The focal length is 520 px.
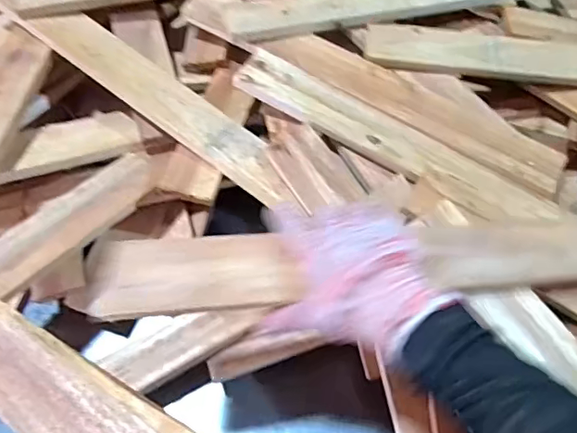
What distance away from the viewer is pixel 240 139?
60.6 centimetres

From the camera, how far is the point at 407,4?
0.680 m

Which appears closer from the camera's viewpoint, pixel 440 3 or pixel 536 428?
pixel 536 428

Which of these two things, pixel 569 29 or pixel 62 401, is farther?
pixel 569 29

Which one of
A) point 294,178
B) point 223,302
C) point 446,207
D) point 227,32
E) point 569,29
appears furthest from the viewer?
point 569,29

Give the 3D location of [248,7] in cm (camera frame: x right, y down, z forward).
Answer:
(-4.8, -26.0, 64.7)

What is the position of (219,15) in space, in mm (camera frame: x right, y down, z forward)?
(-85, -253, 655)

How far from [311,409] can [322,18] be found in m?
0.478

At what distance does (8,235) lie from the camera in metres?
0.564

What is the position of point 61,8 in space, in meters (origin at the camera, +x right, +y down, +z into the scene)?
(-0.271, -0.250, 0.642)

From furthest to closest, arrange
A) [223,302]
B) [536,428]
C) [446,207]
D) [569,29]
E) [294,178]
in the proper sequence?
[569,29]
[294,178]
[446,207]
[223,302]
[536,428]

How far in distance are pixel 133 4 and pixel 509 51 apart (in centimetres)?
50.1

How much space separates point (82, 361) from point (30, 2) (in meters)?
0.437

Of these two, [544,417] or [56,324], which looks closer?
[544,417]

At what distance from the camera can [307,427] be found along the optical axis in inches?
23.16

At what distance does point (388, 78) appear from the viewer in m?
0.634

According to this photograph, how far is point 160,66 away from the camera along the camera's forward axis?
66.9cm

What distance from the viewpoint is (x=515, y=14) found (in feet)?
2.317

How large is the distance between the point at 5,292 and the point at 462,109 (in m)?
0.532

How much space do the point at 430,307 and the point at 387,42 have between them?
0.408 meters

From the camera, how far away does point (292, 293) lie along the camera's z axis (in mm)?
414

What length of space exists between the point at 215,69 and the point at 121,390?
0.412m

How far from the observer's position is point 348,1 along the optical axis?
2.229 feet
